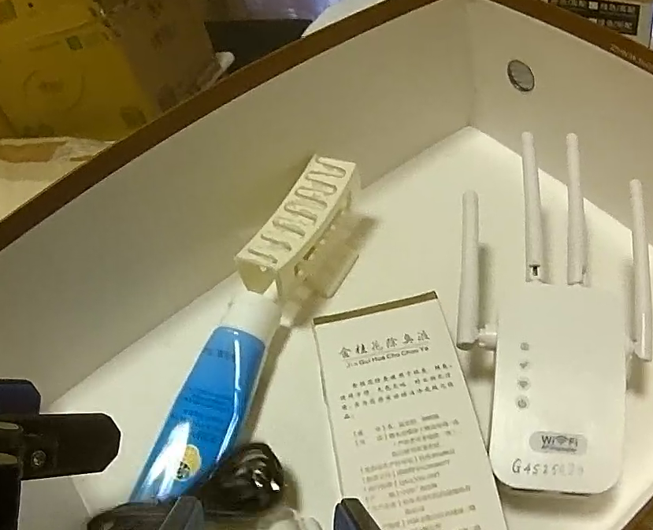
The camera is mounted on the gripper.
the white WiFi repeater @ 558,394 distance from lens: 8.5 inches.
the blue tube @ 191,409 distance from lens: 10.5 inches.
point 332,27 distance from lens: 11.3 inches.
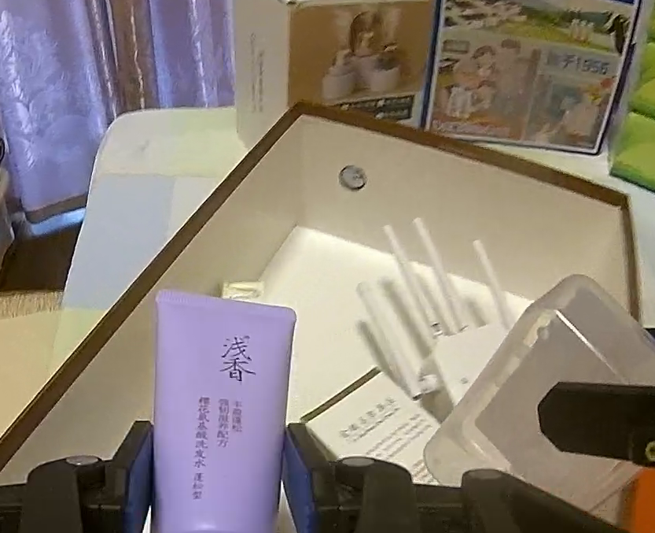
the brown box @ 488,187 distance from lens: 15.7 inches.
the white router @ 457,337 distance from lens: 13.6 inches.
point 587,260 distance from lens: 15.7 inches.
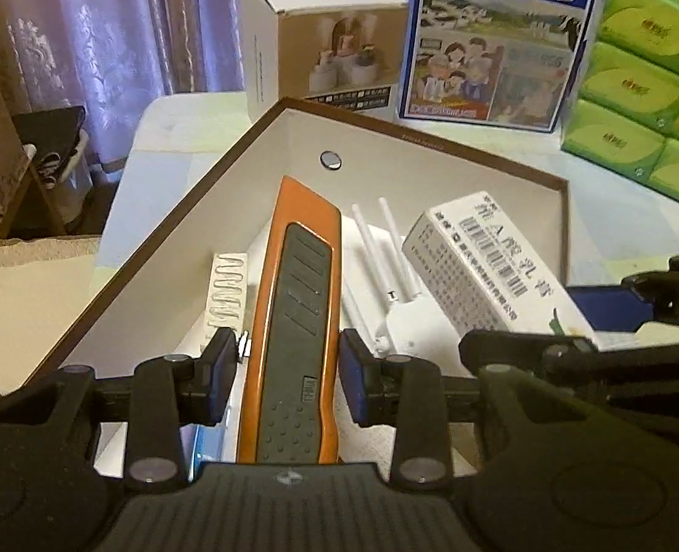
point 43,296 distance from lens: 26.1 inches.
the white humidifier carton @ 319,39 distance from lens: 14.4 inches.
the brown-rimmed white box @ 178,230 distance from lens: 11.1 inches.
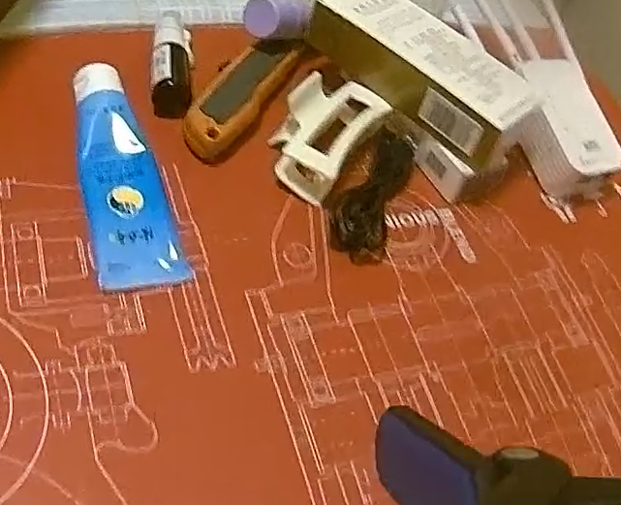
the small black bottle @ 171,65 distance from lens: 16.1 inches.
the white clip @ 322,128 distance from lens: 16.1 inches.
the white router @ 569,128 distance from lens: 17.5 inches.
